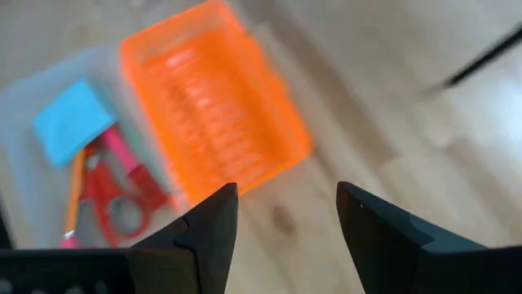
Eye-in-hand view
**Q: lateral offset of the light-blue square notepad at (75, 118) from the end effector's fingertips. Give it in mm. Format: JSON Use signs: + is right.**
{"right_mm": -223}

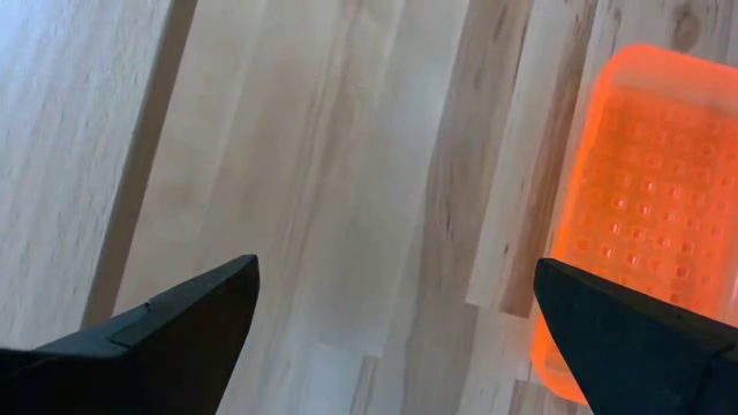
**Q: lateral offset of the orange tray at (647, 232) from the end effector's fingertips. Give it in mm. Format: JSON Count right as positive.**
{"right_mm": 173}

